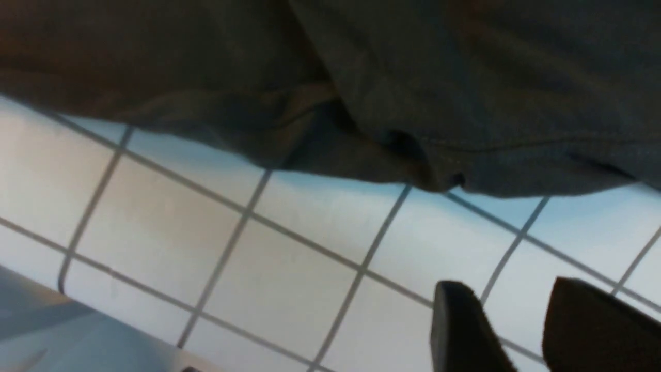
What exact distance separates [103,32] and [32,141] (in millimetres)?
48

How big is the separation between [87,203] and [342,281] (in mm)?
101

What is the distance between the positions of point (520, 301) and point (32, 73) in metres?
0.201

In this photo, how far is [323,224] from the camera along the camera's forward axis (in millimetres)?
182

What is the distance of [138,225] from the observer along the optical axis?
17.9 centimetres

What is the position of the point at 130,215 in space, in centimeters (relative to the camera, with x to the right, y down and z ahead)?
(-7.9, 0.8, 17.8)

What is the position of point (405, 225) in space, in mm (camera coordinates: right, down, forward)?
(26, 12, 184)

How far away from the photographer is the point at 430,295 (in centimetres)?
19.1

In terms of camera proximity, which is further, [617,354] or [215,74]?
[215,74]

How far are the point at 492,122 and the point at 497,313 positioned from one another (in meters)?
0.083

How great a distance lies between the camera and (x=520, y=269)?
19.0cm

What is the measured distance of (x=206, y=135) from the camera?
162 mm

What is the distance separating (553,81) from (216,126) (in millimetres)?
118

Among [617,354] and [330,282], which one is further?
[330,282]

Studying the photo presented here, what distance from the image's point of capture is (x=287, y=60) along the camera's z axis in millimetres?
162

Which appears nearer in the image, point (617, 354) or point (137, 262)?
point (617, 354)

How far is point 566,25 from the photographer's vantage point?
16.3cm

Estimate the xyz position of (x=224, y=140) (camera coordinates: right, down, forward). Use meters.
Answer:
(-0.040, -0.019, 0.163)

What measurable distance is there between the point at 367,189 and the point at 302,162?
1.12 inches

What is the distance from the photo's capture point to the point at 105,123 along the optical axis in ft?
0.556

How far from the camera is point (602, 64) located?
166mm
